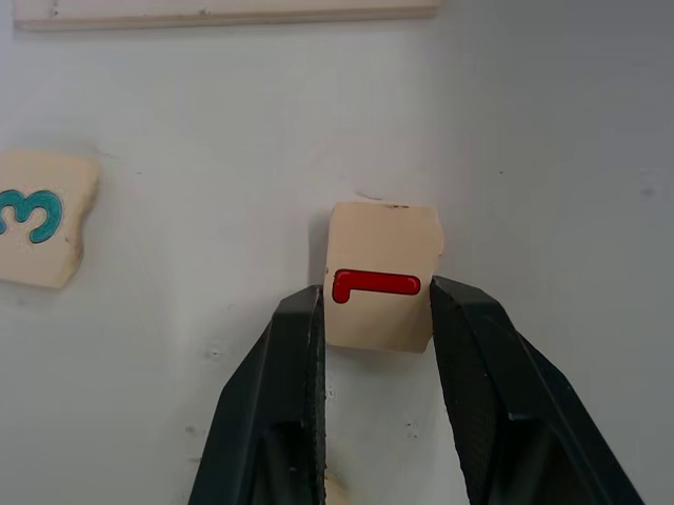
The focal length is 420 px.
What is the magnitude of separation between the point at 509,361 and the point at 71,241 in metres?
0.104

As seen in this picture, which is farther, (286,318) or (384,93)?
(384,93)

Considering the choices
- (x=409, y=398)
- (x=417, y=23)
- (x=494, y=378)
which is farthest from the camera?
(x=417, y=23)

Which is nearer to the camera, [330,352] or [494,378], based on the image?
[494,378]

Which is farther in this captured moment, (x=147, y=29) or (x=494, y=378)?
(x=147, y=29)

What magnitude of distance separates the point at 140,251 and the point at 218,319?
0.088ft

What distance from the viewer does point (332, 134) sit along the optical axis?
11.0 centimetres

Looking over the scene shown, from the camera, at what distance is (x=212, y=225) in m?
0.106

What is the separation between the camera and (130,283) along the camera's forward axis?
103 millimetres

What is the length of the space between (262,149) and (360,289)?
46mm

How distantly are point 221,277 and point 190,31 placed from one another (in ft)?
0.236

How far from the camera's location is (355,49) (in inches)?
4.51

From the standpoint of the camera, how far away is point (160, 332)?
0.101 meters

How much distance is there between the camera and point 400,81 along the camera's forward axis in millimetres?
113

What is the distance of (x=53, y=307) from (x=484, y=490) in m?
0.104

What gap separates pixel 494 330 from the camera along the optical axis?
0.071 m

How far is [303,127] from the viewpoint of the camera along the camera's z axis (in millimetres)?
111

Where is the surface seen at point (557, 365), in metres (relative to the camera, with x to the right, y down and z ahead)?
(0.052, 0.027, 0.096)

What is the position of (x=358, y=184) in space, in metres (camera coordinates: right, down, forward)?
(0.006, -0.017, 0.107)

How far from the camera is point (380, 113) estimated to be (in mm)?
111

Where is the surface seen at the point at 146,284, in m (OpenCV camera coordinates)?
(-0.047, 0.008, 0.103)

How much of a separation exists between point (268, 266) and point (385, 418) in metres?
0.046

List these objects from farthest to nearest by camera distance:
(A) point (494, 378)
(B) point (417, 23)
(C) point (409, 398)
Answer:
(B) point (417, 23) → (C) point (409, 398) → (A) point (494, 378)
